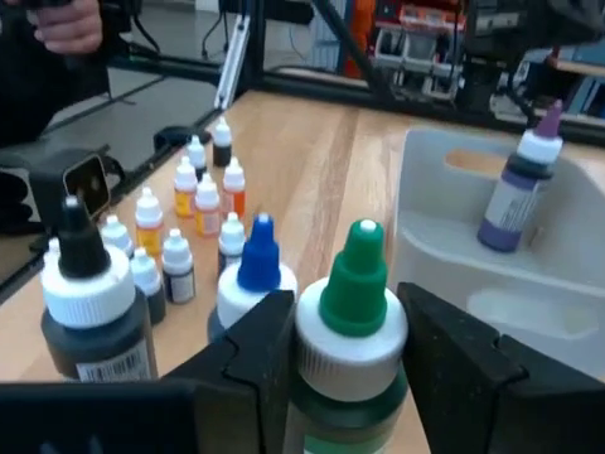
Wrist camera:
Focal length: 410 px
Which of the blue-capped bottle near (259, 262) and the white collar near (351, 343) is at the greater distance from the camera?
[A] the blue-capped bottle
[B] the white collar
A
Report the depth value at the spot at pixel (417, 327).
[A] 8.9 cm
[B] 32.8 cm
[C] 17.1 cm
A
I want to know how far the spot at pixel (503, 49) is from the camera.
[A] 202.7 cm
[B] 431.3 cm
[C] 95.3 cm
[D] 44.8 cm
D
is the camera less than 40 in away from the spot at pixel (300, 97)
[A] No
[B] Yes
B
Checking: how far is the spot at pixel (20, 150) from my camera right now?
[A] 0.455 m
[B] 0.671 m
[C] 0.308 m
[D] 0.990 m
B
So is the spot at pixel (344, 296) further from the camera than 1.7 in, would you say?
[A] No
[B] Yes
B
